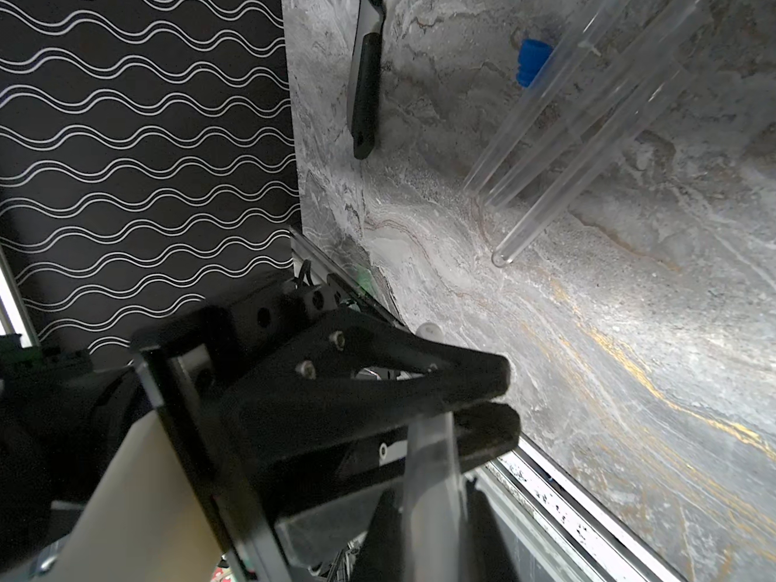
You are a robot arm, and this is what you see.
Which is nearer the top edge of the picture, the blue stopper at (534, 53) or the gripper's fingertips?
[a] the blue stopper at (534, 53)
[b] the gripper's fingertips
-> [a]
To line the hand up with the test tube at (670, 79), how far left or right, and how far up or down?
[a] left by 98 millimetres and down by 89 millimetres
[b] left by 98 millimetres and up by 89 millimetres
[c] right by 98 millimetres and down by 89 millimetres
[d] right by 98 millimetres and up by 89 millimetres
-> [d]
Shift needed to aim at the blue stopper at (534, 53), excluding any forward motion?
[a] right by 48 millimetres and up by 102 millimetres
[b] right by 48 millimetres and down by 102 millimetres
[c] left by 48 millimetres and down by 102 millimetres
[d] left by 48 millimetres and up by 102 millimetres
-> [a]
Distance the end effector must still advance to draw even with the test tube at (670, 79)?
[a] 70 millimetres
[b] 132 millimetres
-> [b]
